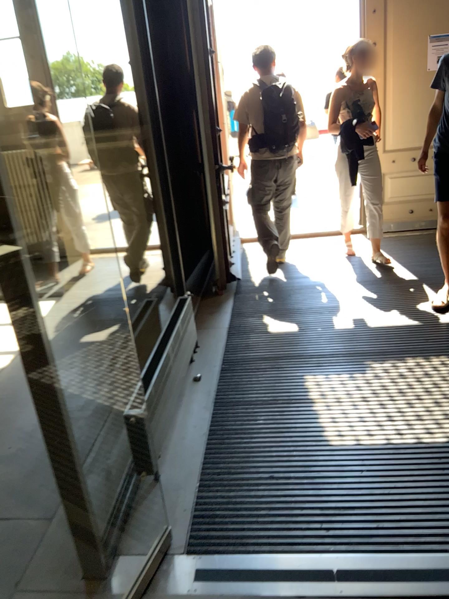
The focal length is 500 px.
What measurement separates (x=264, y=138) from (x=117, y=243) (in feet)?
4.74

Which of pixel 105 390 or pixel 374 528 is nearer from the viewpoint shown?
pixel 374 528

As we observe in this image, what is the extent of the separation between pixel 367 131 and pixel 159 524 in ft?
11.2

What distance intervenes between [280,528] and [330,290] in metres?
2.26

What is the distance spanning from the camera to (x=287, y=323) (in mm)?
3334

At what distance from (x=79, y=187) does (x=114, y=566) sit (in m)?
2.86

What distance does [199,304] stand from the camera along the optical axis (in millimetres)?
3789

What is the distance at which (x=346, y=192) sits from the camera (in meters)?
4.25

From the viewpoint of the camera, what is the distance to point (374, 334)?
3066 mm

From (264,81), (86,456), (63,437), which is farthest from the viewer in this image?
(264,81)

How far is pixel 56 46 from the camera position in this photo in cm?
358

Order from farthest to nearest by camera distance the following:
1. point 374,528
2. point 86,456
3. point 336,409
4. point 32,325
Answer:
point 336,409 → point 86,456 → point 374,528 → point 32,325

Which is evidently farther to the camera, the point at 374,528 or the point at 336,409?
the point at 336,409

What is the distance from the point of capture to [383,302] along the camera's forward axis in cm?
350

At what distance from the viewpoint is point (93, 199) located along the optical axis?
3.87 m

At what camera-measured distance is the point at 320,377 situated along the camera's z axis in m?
2.69

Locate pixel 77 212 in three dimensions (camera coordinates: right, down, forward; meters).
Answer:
(-1.14, -0.62, 3.91)

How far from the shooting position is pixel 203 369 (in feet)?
9.39

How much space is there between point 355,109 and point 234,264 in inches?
61.6

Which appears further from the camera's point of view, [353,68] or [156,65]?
[156,65]

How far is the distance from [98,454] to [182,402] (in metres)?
0.53

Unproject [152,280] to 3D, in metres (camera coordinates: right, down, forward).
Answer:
(-0.58, -0.10, 4.10)

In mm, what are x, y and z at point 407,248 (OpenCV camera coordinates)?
(1647, -403, 4496)
